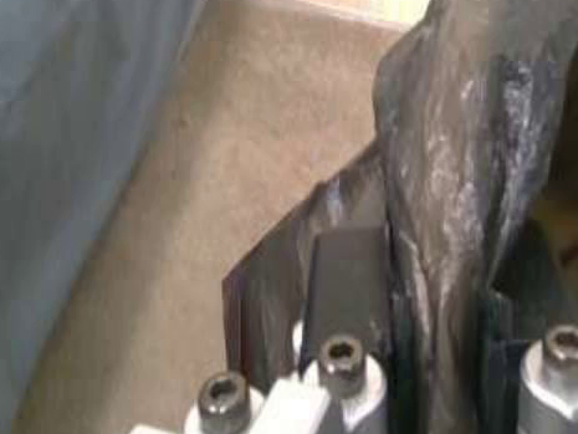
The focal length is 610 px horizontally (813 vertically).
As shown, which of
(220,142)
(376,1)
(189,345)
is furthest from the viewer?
(376,1)

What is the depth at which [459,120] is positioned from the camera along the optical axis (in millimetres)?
111

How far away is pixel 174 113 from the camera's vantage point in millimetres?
790

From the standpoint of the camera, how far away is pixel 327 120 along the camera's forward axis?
79.7cm

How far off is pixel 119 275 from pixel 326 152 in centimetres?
27.0

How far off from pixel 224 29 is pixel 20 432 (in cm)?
51.3

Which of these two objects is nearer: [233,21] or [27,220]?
[27,220]

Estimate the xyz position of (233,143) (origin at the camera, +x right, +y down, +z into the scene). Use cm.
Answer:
(-6.7, -6.7, 76.2)

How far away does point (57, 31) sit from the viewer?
0.398 meters

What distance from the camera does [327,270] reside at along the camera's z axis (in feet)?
0.391

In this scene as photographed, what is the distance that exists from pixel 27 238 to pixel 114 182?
124 mm

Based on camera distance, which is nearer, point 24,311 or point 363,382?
point 363,382

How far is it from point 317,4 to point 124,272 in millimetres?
468

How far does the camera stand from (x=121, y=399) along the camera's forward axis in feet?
1.825

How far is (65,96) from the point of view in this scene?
41.2cm

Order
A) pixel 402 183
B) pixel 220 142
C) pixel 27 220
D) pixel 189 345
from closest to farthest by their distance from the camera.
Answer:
pixel 402 183 → pixel 27 220 → pixel 189 345 → pixel 220 142

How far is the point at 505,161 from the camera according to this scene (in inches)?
4.32

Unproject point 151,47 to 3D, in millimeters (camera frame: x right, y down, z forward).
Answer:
(-120, -112, 553)

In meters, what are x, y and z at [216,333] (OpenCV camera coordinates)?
(-0.067, 0.084, 0.599)

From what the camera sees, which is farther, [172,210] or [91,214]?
[172,210]

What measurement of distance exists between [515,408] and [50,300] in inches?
15.00

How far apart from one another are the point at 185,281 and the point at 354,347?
54.7 cm

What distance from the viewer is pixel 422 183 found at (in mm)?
113
